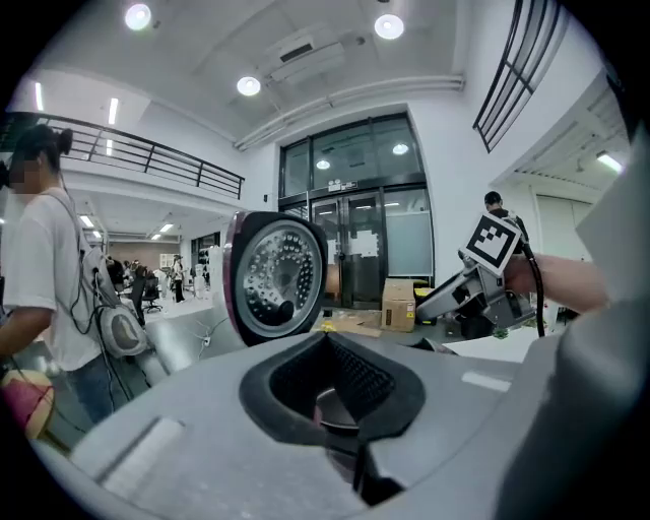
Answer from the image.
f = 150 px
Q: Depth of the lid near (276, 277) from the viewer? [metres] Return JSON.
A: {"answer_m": 0.274}
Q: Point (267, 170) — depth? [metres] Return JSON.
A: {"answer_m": 3.704}
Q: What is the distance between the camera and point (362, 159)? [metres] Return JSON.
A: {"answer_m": 3.052}
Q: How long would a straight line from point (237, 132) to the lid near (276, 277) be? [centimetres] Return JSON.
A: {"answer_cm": 540.5}
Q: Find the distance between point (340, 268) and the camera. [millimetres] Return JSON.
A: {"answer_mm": 3269}
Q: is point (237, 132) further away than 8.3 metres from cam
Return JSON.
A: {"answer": false}
